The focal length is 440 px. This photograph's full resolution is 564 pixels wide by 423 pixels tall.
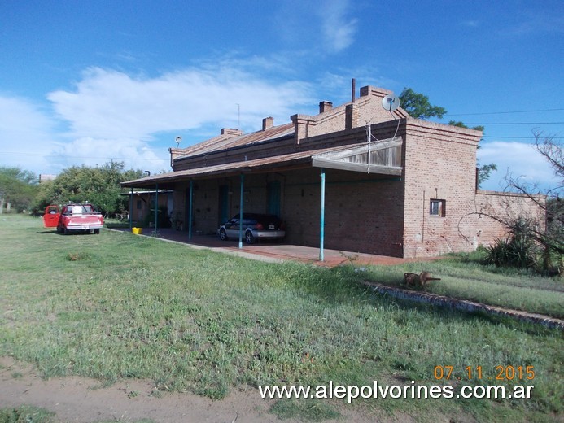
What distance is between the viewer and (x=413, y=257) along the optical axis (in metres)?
14.6

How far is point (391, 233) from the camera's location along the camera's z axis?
14898mm

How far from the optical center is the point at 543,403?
412 cm

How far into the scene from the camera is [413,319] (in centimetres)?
672

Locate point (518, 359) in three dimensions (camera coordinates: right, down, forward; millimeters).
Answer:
(2697, 1691, 5047)

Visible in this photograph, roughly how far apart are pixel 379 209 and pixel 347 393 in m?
11.4

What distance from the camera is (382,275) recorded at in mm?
10242

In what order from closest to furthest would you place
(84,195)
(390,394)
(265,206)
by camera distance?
(390,394)
(265,206)
(84,195)

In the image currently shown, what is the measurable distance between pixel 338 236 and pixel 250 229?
4353 millimetres

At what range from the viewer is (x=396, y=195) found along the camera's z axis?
48.6 feet

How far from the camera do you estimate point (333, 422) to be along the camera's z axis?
12.9 feet

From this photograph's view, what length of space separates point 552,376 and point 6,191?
222 feet

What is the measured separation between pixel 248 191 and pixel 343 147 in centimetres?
882

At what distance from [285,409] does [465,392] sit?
179 centimetres

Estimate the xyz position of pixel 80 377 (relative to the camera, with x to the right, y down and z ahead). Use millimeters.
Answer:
(-2223, 1841, 4902)

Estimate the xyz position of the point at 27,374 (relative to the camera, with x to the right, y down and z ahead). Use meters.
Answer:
(-2.87, 1.84, 4.99)

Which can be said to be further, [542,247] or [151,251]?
[151,251]

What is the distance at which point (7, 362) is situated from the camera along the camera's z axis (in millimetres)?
5309

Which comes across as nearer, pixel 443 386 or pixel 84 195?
pixel 443 386

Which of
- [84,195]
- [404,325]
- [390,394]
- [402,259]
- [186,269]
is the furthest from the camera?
[84,195]

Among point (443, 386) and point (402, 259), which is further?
point (402, 259)

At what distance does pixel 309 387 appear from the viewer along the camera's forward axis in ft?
15.0

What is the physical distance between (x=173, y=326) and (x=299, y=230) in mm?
12975
